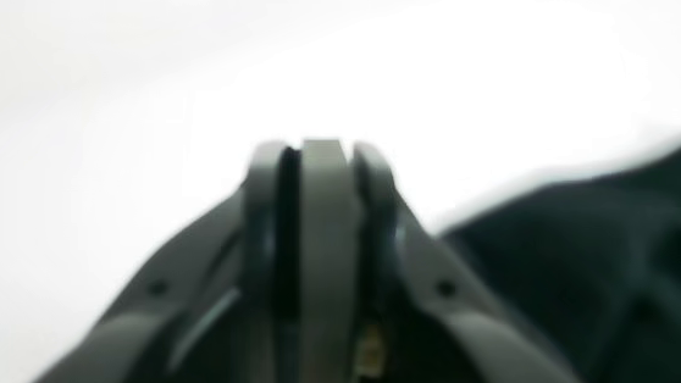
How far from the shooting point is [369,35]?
1.857 feet

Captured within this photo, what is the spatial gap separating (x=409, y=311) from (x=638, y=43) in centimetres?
50.3

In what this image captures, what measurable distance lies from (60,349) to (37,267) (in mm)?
70

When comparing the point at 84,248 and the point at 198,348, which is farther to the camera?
the point at 84,248

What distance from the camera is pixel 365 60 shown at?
54.5 centimetres

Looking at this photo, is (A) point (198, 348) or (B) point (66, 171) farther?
(B) point (66, 171)

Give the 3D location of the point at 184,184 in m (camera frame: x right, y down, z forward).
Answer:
(-0.111, -0.004, 0.466)

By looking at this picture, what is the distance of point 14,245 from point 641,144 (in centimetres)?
42.7

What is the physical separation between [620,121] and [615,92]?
0.031 meters

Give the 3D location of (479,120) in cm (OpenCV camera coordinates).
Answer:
(9.8, -5.0, 48.3)

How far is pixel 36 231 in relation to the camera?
1.473ft

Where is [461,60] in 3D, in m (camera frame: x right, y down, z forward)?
(0.095, -0.102, 0.533)

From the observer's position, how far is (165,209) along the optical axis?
0.453m

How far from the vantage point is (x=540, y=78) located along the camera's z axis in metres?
0.507

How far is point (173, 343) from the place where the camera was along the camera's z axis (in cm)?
7.7

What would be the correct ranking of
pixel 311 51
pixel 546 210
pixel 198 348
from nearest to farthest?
pixel 198 348
pixel 546 210
pixel 311 51

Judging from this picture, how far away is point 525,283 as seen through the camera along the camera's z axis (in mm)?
340

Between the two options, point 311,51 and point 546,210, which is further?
point 311,51

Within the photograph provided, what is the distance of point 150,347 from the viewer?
0.074 metres

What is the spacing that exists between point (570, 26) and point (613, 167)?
0.159m

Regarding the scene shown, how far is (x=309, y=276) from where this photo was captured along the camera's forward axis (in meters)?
0.096

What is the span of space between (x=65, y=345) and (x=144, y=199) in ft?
0.388

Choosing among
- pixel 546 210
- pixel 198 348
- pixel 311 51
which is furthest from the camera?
pixel 311 51
